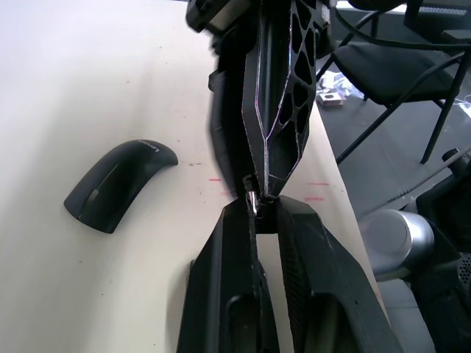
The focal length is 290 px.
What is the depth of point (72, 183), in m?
0.273
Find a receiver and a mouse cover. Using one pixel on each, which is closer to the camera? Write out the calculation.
Receiver: at (252, 201), depth: about 9.3 cm
Mouse cover: at (121, 184), depth: about 24.8 cm
Compare the depths: 9.3 < 24.8
Closer to the camera: receiver
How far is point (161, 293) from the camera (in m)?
0.213
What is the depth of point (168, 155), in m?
0.285
